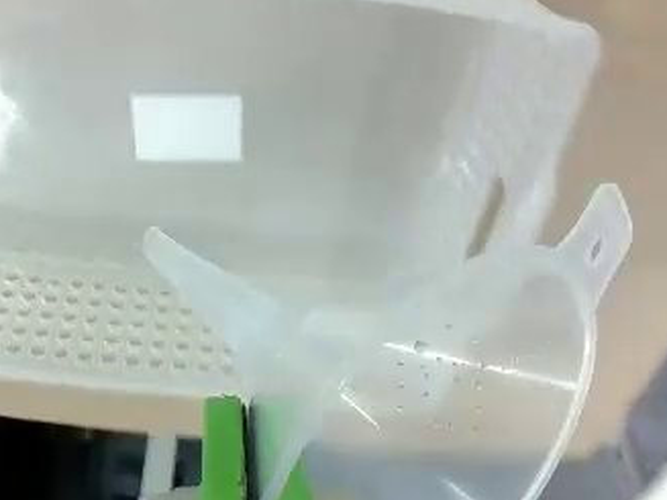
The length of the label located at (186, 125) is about 5.1cm.
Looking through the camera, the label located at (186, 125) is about 34.1cm away.
